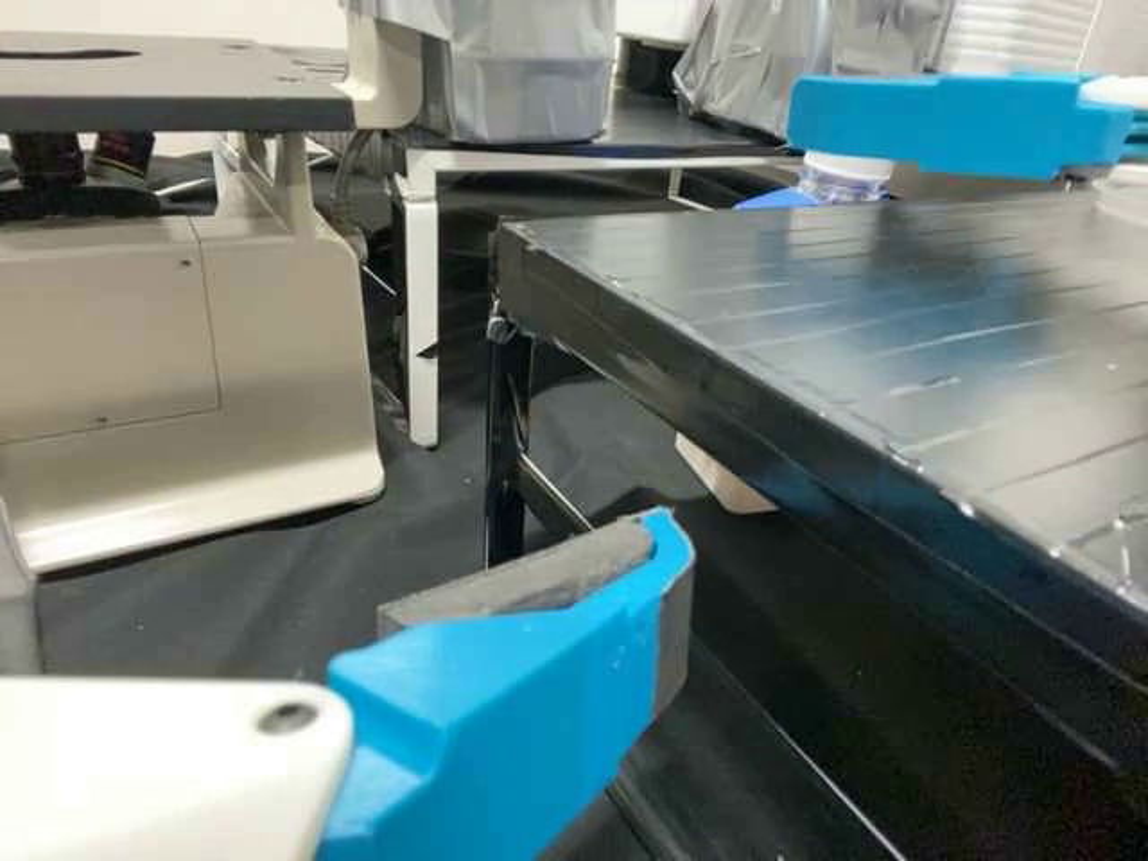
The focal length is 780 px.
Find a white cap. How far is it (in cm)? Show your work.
Pixel: (847, 165)
Edge pixels: (803, 162), (891, 172)
Apparent size = √((891 − 803)² + (172 − 162)²) = 89 px
Real size ≈ 3.7 cm
Distance = focal length × real size / apparent size = 780 × 3.7 / 89 = 32.4 cm
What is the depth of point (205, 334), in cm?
32.8
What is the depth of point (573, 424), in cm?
45.4
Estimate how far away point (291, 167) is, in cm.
31.4
